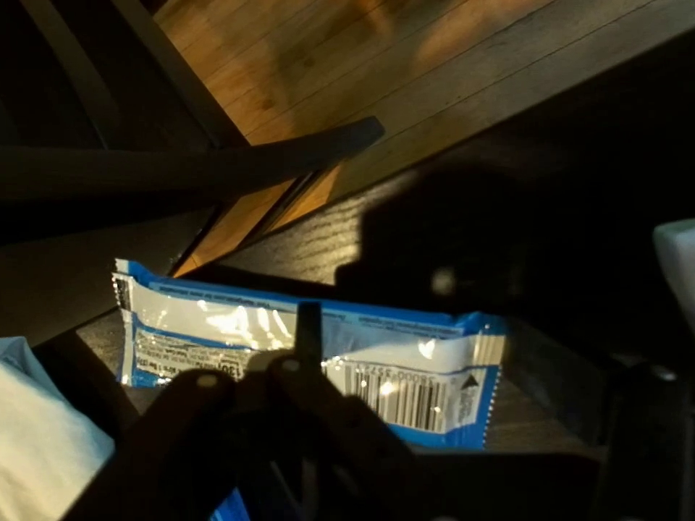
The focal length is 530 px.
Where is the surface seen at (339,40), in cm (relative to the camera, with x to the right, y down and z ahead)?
(-1.4, -37.4, 90.4)

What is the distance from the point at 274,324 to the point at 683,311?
0.384ft

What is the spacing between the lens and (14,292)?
2.172 feet

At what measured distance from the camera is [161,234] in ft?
1.880

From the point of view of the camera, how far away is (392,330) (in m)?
0.169

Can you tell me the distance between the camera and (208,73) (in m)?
0.995

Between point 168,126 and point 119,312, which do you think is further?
point 168,126

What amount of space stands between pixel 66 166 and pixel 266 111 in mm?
733

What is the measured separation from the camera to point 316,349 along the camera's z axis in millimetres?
132

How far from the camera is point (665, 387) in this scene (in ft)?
0.367

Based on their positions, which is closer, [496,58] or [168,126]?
[168,126]

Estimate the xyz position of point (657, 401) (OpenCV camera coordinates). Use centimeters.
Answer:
(5.8, 2.7, 10.3)

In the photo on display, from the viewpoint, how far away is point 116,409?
235 mm

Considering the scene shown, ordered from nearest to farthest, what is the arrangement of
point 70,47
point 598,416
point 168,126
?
point 598,416 < point 70,47 < point 168,126

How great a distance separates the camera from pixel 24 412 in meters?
0.226

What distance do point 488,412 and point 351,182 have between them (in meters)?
0.822

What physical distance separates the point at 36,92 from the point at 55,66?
41mm
